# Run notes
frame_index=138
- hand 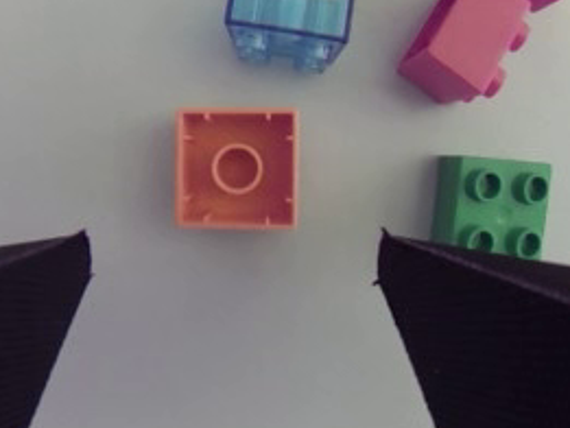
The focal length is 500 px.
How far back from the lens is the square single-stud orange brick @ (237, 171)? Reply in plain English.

The camera is separated from the square single-stud orange brick @ (237, 171) by 0.129 metres.

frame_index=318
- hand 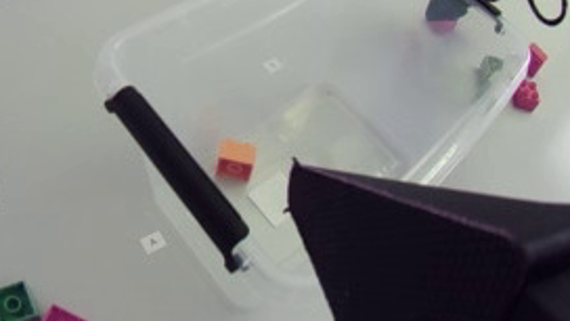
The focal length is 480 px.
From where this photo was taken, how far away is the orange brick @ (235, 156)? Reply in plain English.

Seen from the camera, the orange brick @ (235, 156) lies at a depth of 0.412 metres.

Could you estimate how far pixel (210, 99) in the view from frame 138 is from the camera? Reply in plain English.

The z-distance from the camera to pixel (210, 99) in the view from frame 138 is 0.146 metres.

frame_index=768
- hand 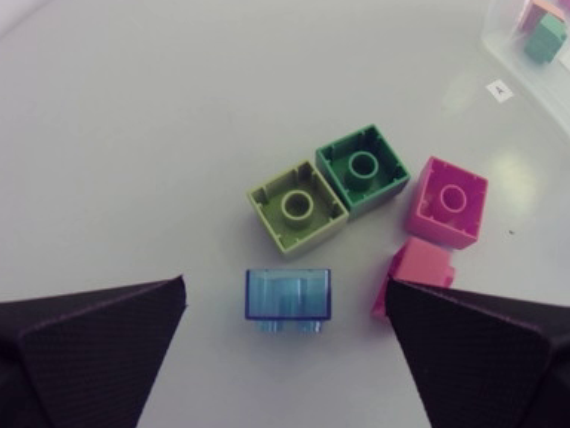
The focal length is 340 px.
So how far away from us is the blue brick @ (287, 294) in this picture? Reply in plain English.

The distance from the camera to the blue brick @ (287, 294) comes out to 0.121 metres.

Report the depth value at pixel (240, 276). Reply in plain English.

Measured from the camera, pixel (240, 276) is 0.154 metres away.

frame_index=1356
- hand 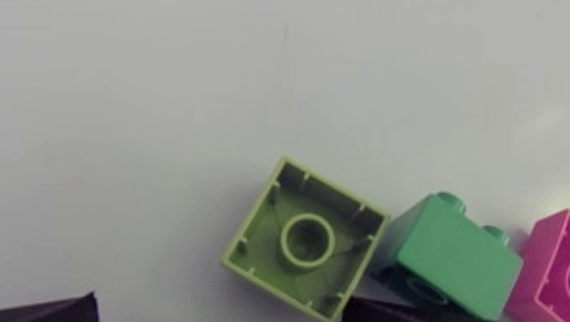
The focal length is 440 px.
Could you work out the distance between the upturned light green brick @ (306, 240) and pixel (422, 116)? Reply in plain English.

Going straight from the upturned light green brick @ (306, 240) to pixel (422, 116) covers 0.063 metres.

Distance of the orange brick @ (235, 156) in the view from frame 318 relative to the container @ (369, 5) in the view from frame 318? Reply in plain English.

The estimated distance from the orange brick @ (235, 156) in the view from frame 318 to the container @ (369, 5) in the view from frame 318 is 0.187 metres.

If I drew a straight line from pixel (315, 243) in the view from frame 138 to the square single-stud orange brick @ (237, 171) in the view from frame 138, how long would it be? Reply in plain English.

Pixel (315, 243) in the view from frame 138 and the square single-stud orange brick @ (237, 171) in the view from frame 138 sit about 0.038 metres from each other.

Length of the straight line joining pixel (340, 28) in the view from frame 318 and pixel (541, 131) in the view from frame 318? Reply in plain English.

Pixel (340, 28) in the view from frame 318 and pixel (541, 131) in the view from frame 318 are 0.312 metres apart.

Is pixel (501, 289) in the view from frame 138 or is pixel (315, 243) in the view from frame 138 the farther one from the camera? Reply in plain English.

In terms of distance to the camera, between pixel (501, 289) in the view from frame 138 and pixel (315, 243) in the view from frame 138 the larger belongs to pixel (315, 243) in the view from frame 138.

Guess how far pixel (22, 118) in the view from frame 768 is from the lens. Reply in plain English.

Pixel (22, 118) in the view from frame 768 appears at a camera distance of 0.203 metres.

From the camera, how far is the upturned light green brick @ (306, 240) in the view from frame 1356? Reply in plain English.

The image puts the upturned light green brick @ (306, 240) in the view from frame 1356 at a depth of 0.110 metres.

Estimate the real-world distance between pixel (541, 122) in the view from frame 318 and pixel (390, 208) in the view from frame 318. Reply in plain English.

A string stretched from pixel (541, 122) in the view from frame 318 to pixel (390, 208) in the view from frame 318 would measure 0.579 metres.

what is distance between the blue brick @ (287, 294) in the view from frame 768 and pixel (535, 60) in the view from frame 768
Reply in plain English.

In the real scene, the blue brick @ (287, 294) in the view from frame 768 and pixel (535, 60) in the view from frame 768 are separated by 0.249 metres, point to point.

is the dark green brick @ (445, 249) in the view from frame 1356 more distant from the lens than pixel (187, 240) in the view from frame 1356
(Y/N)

N.

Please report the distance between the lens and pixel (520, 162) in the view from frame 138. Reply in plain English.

Pixel (520, 162) in the view from frame 138 sits 0.132 metres from the camera.

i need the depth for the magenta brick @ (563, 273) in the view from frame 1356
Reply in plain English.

From where the picture was taken, the magenta brick @ (563, 273) in the view from frame 1356 is about 0.106 metres away.

